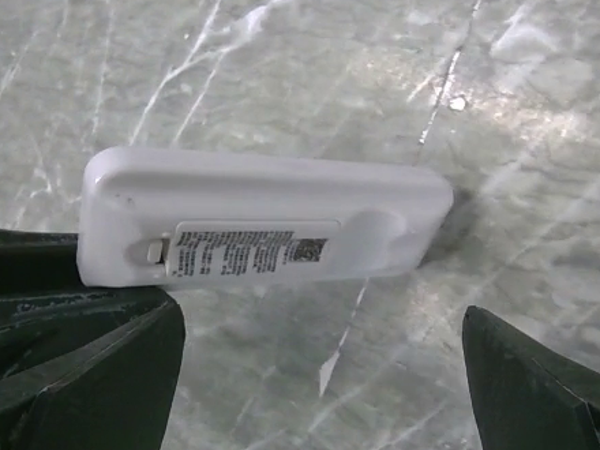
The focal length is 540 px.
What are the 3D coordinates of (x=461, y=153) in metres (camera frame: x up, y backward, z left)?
(0.030, -0.226, -0.069)

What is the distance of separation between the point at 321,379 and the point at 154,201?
14.9cm

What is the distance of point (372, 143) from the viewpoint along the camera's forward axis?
0.248 metres

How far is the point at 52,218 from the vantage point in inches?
15.03

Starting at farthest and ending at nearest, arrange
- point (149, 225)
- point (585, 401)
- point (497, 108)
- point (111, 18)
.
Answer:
point (111, 18)
point (497, 108)
point (149, 225)
point (585, 401)

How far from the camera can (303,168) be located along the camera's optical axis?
0.555 feet

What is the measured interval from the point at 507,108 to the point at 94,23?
269 mm

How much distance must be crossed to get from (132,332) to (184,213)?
0.043m

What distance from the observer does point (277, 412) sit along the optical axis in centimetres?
27.8

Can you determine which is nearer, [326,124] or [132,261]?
[132,261]

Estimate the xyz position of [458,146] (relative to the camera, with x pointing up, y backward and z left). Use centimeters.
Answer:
(3.3, -22.6, -6.8)

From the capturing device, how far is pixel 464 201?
225mm

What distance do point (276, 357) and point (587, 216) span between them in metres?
0.163

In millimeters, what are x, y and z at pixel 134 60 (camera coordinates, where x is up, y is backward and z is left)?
(99, -336, 99)

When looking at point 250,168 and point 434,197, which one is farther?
point 434,197

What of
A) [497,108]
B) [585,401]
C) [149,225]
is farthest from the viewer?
[497,108]

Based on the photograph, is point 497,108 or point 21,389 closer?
point 21,389

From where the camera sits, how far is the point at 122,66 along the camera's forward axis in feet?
1.120

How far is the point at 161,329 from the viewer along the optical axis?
0.133 metres

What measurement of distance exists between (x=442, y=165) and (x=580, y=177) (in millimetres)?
56

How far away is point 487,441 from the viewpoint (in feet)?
0.391

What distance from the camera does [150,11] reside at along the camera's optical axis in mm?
327

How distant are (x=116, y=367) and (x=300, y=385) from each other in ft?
0.575
